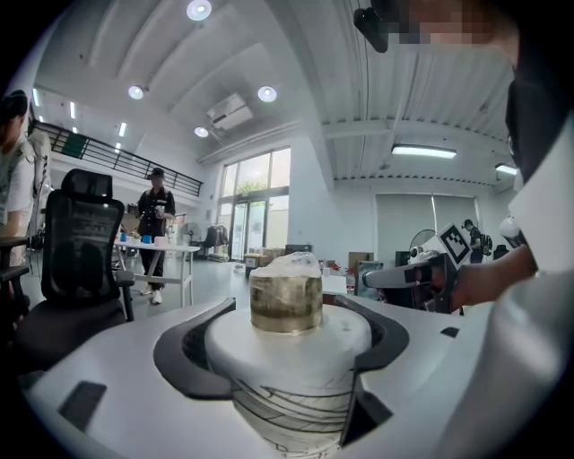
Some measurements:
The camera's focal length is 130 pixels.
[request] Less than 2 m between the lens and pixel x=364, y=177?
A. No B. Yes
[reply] A. No
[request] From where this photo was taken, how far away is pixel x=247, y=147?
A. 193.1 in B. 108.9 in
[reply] A. 193.1 in
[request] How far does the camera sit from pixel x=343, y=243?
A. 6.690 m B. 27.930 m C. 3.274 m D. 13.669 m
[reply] C. 3.274 m
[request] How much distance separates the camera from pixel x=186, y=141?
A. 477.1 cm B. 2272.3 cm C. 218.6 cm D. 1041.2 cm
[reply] A. 477.1 cm
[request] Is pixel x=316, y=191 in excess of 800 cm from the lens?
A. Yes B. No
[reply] B. No
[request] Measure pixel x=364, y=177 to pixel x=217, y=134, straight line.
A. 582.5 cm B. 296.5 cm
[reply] A. 582.5 cm
